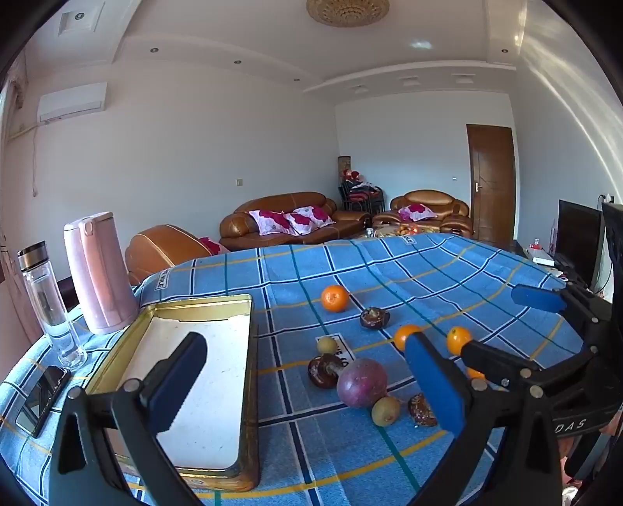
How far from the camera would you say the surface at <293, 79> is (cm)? around 301.8 cm
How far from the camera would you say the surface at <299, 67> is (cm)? around 263.9 cm
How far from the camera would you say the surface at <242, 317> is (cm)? around 37.7 cm
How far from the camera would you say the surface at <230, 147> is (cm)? around 267.0 cm
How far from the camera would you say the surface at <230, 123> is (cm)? around 258.0 cm
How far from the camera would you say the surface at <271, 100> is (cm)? around 298.4 cm
